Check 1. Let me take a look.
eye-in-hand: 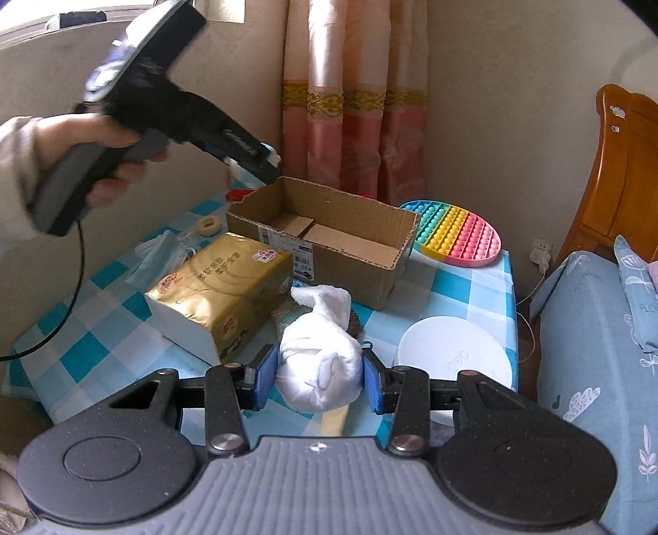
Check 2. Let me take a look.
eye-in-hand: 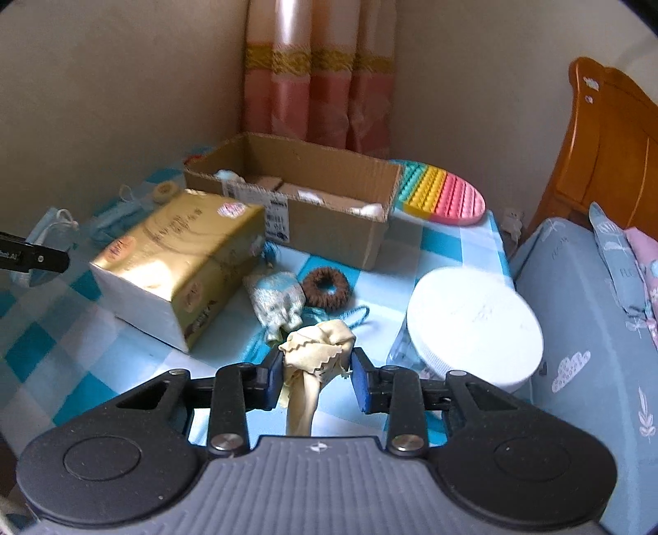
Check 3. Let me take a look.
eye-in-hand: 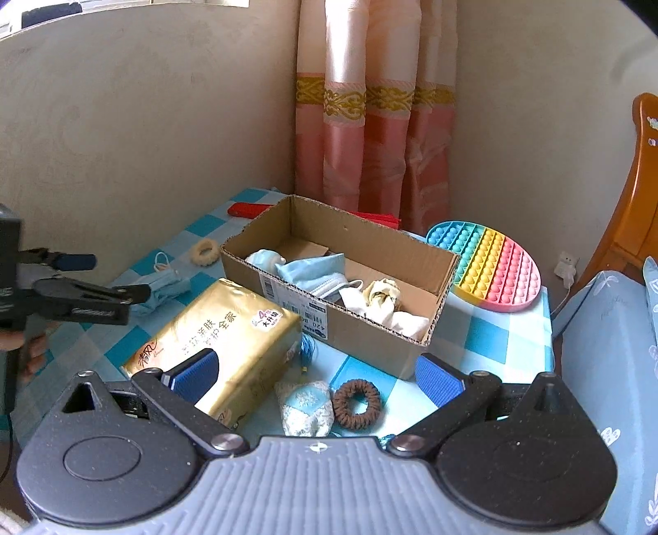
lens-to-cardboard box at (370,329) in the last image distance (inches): 10.0
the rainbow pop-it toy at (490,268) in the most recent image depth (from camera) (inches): 15.7
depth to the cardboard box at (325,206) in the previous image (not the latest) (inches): 10.6
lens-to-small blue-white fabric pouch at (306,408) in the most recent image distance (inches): 9.2
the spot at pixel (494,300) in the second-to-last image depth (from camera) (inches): 7.3
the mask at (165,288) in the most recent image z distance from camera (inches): 12.8
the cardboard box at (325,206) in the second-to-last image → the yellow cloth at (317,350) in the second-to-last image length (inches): 6.7
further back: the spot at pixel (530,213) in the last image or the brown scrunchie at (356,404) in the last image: spot at pixel (530,213) in the last image
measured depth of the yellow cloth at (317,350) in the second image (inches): 5.1
